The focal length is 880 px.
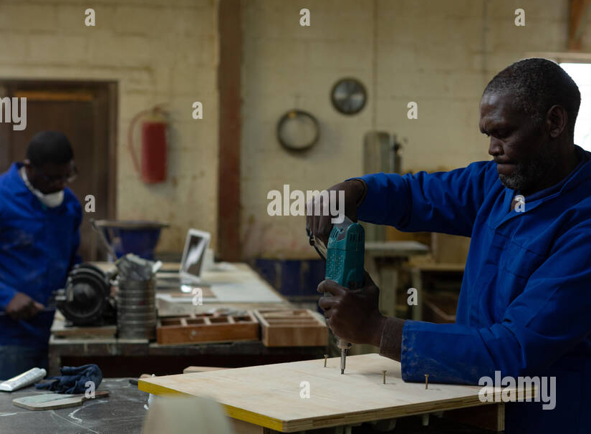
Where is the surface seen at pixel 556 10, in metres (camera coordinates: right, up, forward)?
(2.24, 1.77, 7.56)

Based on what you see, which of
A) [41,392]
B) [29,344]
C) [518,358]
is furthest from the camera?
[29,344]

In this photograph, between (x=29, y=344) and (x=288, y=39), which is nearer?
(x=29, y=344)

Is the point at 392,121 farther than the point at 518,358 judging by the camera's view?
Yes

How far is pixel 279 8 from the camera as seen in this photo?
7.31 meters

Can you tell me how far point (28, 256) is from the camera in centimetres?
375

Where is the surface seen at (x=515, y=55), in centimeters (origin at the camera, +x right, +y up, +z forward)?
(189, 139, 757)

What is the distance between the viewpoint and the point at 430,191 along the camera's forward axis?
2.22 metres

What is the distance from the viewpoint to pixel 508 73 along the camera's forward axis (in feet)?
6.05

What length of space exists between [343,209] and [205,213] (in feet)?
17.6

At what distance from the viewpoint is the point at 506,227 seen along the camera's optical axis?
193 cm

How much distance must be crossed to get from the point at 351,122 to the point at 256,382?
5.82 meters

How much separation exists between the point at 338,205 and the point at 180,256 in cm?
482

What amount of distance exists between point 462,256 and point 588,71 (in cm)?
206

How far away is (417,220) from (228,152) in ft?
16.2

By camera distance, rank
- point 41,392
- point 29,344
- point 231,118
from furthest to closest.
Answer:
1. point 231,118
2. point 29,344
3. point 41,392

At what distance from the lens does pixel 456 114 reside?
754cm

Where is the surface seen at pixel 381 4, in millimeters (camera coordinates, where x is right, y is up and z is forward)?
(723, 1784, 7419)

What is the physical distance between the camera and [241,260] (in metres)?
7.28

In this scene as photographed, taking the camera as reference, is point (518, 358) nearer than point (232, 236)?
Yes

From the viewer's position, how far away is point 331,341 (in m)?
3.30

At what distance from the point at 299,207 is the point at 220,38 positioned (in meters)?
1.52

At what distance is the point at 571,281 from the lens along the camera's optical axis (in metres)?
1.66
